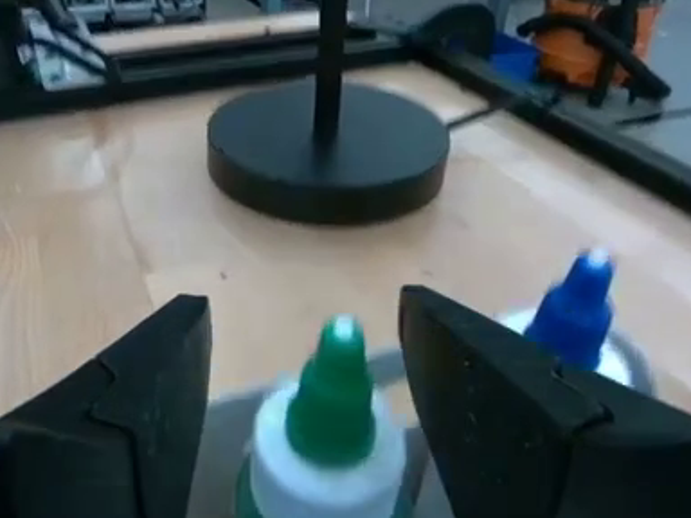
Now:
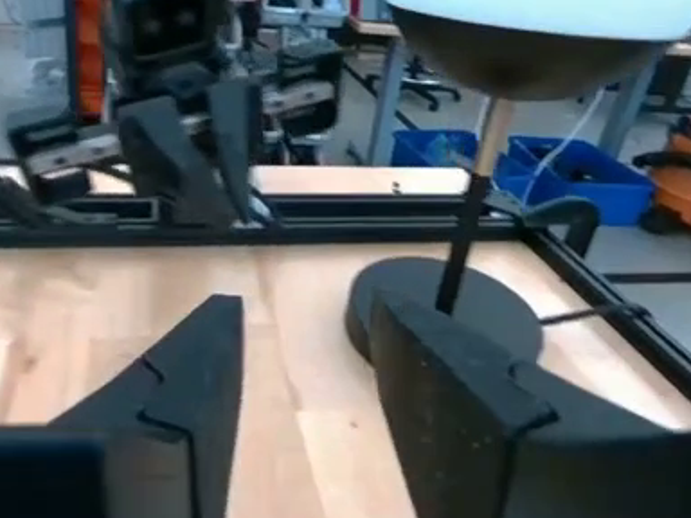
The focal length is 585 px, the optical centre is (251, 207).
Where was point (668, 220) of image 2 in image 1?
[556, 83]
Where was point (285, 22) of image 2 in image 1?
out of view
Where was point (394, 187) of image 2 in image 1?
[265, 30]
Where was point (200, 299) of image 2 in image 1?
[18, 172]
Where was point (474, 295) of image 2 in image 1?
[361, 107]
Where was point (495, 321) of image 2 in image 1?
[389, 127]
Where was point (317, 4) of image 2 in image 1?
out of view
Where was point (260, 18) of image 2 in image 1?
out of view
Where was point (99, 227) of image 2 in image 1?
out of view
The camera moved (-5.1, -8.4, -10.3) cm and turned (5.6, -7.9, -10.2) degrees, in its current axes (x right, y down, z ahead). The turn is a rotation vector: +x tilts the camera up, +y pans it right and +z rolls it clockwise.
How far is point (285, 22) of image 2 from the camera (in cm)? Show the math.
Same point in image 1: out of view, so can't triangulate
Estimated depth ≈ 200.3 cm
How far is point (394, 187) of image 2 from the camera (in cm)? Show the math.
Same point in image 1: (265, 30)
Lens distortion: small
With the camera's turn undone = (265, 30) rotated by (-5.6, 7.9, 10.2) degrees = (371, 101)
Disparity in y = 101 − 187 = -86 px
Pixels from centre = 101 − 207 = -106 px
Depth = (focal length × move down − pixels from centre × move ahead) ÷ disparity = (585 × (-8.4) − (-106) × (-10.3)) ÷ (-86) = (-4914 − 1091.8) ÷ (-86) = -6005.8 ÷ (-86) = 69.8 cm
